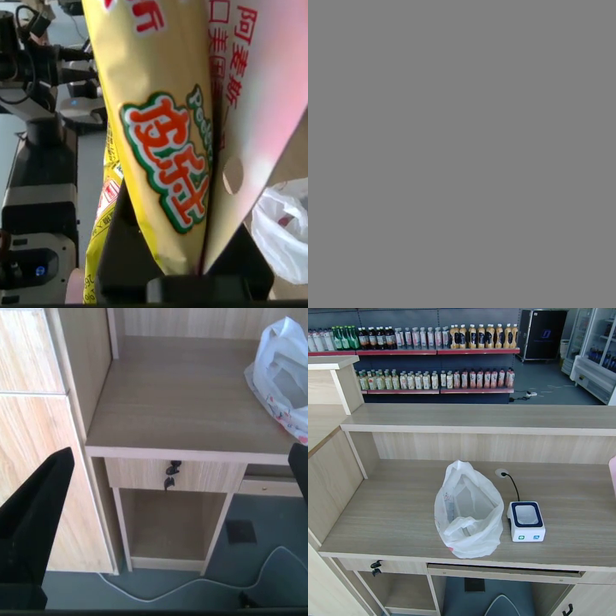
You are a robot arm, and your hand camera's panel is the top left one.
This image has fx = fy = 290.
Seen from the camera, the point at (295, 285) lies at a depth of 52.0cm.
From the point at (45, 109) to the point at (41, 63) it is 10.4cm.
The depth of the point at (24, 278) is 49.3cm.
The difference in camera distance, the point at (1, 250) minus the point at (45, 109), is -17.8cm.
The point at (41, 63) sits 57.9cm from the camera.
